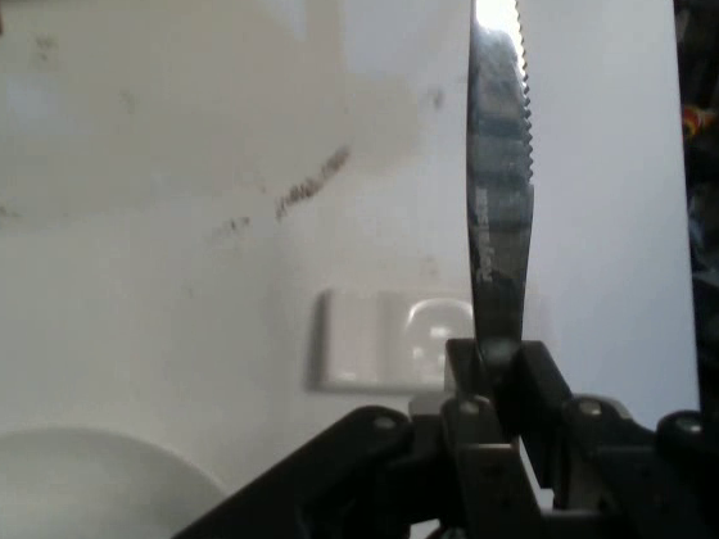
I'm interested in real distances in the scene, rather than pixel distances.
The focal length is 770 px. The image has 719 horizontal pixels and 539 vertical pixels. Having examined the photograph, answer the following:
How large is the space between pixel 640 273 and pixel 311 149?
166 mm

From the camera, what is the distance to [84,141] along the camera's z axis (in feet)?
1.115

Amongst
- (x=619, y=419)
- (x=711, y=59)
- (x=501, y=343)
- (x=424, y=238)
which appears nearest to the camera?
(x=619, y=419)

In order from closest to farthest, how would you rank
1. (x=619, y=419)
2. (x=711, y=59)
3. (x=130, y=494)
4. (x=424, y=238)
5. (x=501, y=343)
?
(x=619, y=419)
(x=501, y=343)
(x=130, y=494)
(x=424, y=238)
(x=711, y=59)

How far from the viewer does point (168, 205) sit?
34.1 centimetres

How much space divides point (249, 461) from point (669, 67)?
0.278 m

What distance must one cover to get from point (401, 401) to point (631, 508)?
9.46 inches

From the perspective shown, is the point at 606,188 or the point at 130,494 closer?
the point at 130,494

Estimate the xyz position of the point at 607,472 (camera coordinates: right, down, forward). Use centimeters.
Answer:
(3.6, 2.9, 11.3)

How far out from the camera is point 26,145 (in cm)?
33.6

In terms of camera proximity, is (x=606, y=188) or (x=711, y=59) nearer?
(x=606, y=188)

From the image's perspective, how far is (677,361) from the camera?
368mm

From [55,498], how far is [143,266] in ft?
0.323

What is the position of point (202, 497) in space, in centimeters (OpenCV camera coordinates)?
(-6.1, 8.9, 30.6)

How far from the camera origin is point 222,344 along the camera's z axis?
1.100 feet

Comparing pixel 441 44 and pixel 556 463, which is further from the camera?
pixel 441 44

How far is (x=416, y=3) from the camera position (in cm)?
37.4

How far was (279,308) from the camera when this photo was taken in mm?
341

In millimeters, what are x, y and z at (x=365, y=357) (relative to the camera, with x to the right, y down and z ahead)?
(2, 37, 326)

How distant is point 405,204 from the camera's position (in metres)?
0.358

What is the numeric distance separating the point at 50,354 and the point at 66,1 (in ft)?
0.515

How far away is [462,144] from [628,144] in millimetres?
83

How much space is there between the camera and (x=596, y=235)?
14.60 inches
